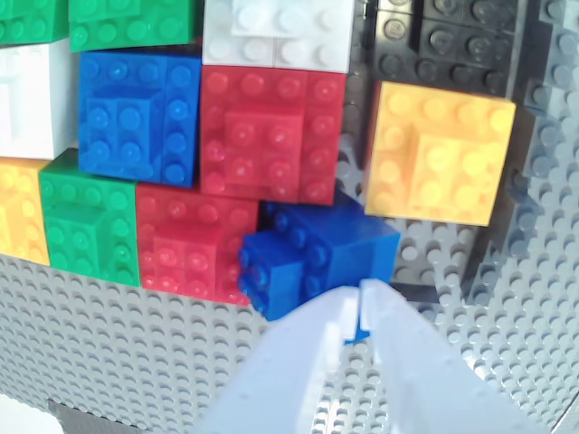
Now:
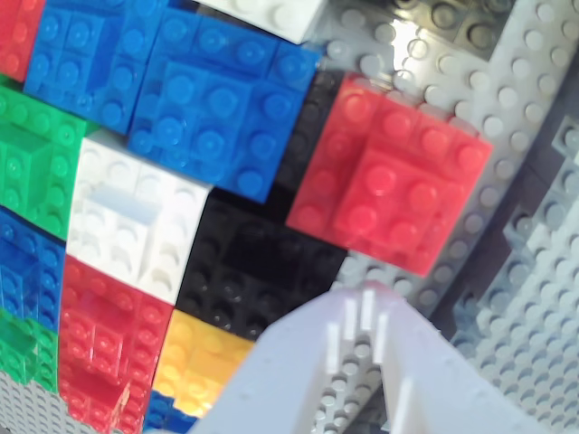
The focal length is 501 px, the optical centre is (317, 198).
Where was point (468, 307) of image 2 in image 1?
[553, 11]
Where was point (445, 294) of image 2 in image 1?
[528, 17]
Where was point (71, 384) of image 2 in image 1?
[159, 236]
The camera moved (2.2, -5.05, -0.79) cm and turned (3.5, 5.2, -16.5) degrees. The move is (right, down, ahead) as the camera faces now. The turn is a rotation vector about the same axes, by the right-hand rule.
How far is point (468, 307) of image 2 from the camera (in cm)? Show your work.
Same point in image 1: (553, 11)
Lens distortion: too large to triangulate
Estimated depth: about 11.6 cm
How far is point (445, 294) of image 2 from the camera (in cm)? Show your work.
Same point in image 1: (528, 17)
Lens distortion: too large to triangulate
Estimated depth: about 12.7 cm
